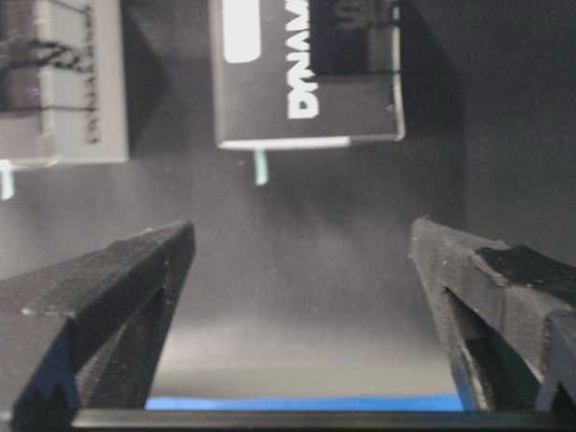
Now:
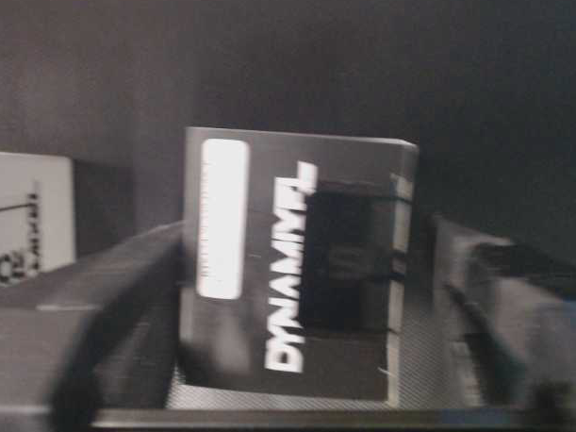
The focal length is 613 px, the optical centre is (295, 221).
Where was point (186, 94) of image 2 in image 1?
out of view
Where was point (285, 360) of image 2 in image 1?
[306, 105]
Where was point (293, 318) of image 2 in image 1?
[308, 67]
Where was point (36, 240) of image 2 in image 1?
[91, 48]
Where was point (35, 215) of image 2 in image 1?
[89, 25]
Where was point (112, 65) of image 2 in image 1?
out of view
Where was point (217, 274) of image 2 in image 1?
[244, 33]
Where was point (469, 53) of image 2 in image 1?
out of view
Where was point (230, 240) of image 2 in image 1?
[255, 2]
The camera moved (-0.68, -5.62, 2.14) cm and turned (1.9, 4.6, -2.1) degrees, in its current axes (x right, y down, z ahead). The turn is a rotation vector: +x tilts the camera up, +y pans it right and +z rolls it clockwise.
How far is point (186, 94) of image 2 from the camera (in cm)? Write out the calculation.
Same point in image 1: out of view, so can't triangulate
Depth ≈ 19.4 cm
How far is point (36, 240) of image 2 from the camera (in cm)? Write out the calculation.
Same point in image 1: (91, 48)
Lens distortion: small
With the camera's turn undone = (91, 48) rotated by (-1.9, -4.6, 2.1) degrees = (43, 57)
Shift in y = 57 - 240 = -183 px
Pixels from centre = 57 - 221 = -164 px
Depth = (focal length * move down - pixels from centre * move ahead) / shift = (613 * (-5.62) - (-164) * 2.14) / (-183) = (-3445.06 - (-350.96)) / (-183) = -3094.1 / (-183) = 16.9 cm
